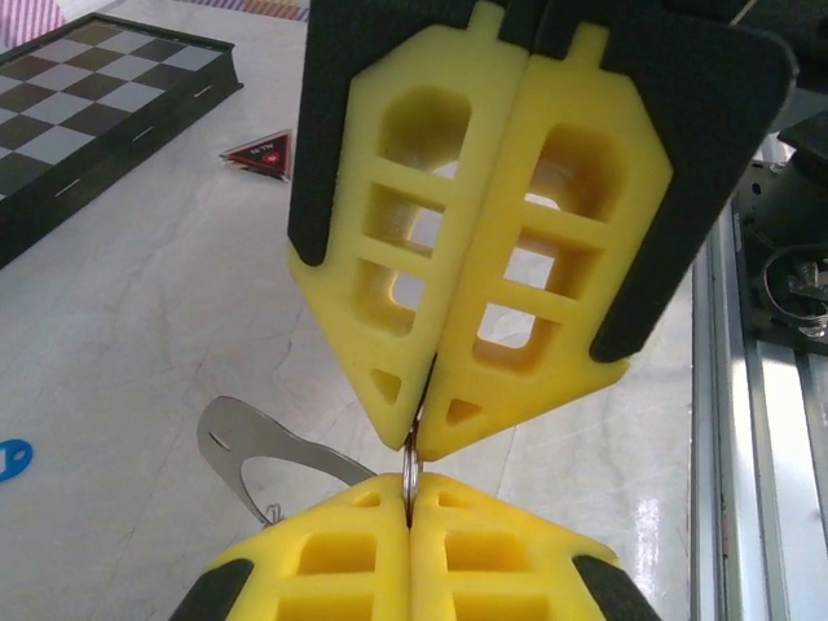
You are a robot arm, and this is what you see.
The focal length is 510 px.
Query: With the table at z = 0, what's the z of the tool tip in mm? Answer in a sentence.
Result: The drop is 162 mm.
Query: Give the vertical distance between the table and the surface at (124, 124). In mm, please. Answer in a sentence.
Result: It's 37 mm up.
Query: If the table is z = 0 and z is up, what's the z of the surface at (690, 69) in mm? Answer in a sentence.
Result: It's 231 mm up.
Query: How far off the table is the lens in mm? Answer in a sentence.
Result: It's 256 mm up.
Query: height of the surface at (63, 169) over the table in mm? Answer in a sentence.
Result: It's 35 mm up.
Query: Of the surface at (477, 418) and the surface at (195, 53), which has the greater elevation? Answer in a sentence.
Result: The surface at (477, 418) is higher.
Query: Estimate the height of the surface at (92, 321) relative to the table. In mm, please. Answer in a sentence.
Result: It's 0 mm up.
